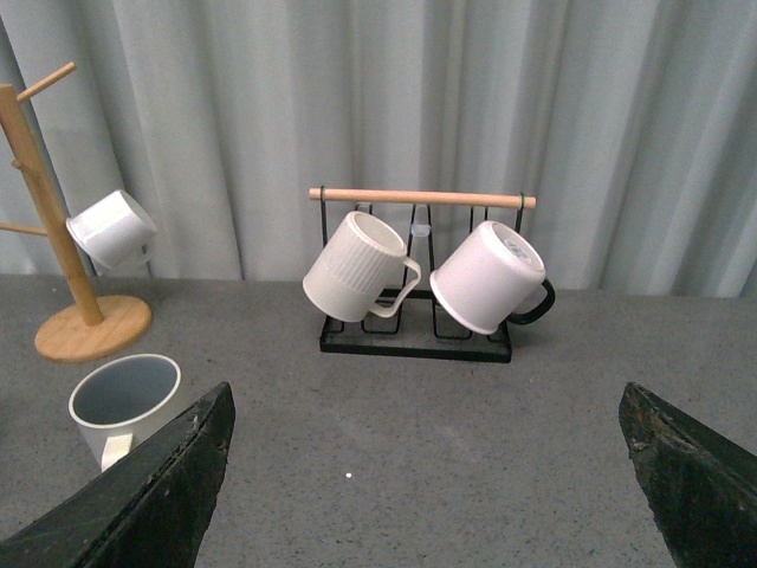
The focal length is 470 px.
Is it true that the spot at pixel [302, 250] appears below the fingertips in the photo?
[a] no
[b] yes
a
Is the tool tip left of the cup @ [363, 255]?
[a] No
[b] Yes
a
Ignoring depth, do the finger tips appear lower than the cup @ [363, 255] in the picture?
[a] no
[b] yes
b
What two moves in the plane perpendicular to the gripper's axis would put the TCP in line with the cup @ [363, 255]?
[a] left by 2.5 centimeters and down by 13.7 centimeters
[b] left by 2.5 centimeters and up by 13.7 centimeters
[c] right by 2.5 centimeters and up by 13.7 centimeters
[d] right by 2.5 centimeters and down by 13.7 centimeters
a
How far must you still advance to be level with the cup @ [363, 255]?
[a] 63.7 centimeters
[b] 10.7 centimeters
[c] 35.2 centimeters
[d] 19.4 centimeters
c
